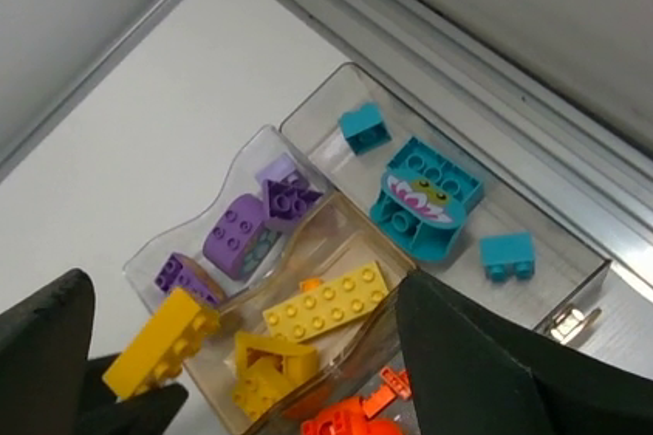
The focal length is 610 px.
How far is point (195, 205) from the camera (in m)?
0.536
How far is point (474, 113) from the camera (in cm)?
47.3
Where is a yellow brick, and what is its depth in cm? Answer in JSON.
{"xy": [297, 363], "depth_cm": 41.5}
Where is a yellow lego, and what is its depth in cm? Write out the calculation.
Location: (180, 324)
Opposite edges: (140, 331), (182, 367)
Size in pixels = √((182 - 140)² + (367 - 331)²) = 55 px
Real size ≈ 3.0 cm
Distance from the camera = focal length · real size / size in pixels = 610 · 3.0 / 55 = 33.3 cm
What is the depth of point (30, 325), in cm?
10.5
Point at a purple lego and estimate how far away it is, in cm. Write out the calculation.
Location: (239, 240)
Opposite edges: (220, 268), (264, 208)
Size in pixels = √((264 - 220)² + (268 - 208)²) = 74 px
Real size ≈ 5.6 cm
Distance from the camera = focal length · real size / size in pixels = 610 · 5.6 / 74 = 46.2 cm
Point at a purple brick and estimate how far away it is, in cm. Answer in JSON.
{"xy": [180, 271], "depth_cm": 47.4}
